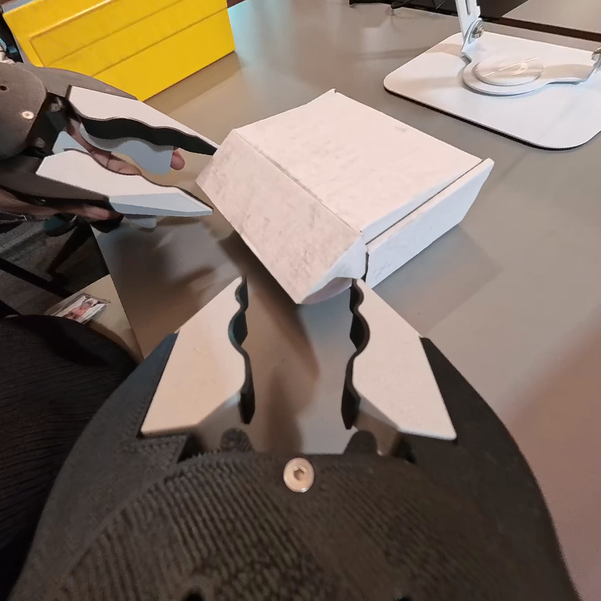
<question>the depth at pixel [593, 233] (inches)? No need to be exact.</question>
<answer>7 inches</answer>
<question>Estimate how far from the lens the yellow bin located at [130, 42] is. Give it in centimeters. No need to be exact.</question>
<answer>35 centimeters</answer>
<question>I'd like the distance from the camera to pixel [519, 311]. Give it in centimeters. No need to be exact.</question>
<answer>17 centimeters</answer>
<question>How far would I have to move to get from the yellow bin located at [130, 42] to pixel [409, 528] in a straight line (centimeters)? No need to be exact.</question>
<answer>56 centimeters</answer>
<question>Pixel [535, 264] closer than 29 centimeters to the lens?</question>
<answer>Yes</answer>
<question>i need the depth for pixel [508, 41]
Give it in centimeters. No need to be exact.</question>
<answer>31 centimeters</answer>
